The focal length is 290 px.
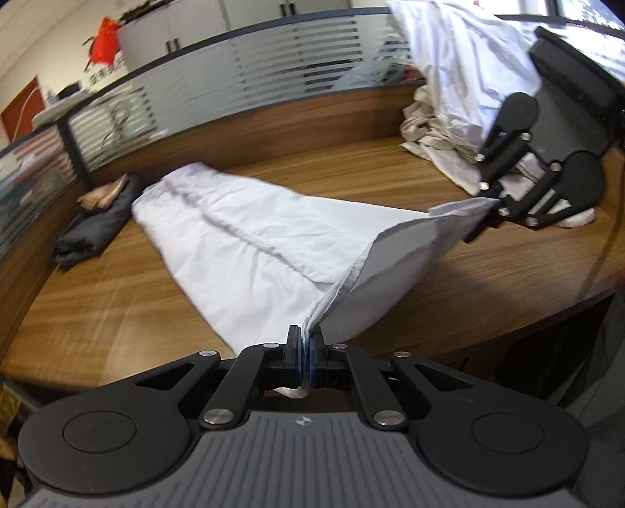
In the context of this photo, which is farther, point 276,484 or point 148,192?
point 148,192

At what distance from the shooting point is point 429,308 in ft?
0.907

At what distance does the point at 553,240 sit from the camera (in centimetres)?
29.2

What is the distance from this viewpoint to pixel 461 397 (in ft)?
0.207

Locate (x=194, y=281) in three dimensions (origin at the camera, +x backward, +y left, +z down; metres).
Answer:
(-0.365, 0.148, 0.026)

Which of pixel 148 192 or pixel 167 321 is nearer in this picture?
pixel 167 321

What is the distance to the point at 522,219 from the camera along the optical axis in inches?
6.72

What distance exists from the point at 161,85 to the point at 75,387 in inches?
26.51

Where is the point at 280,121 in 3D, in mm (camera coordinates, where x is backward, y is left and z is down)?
(-645, 64, -337)

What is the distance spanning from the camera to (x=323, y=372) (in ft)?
0.309

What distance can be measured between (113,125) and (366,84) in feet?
2.202

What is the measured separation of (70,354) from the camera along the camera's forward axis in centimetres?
33.4

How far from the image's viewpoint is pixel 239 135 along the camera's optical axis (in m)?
0.660

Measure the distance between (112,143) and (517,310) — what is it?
0.932 meters

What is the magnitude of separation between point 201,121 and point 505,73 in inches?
27.33

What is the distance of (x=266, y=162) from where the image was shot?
2.265ft

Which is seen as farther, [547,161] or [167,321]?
[167,321]

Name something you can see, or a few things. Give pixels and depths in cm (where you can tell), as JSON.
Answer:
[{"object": "folded dark garment", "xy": [94, 223], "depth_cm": 55.2}, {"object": "wooden table", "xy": [117, 297], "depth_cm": 41.4}, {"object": "glass partition", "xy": [274, 74]}, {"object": "white garment", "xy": [250, 238]}]
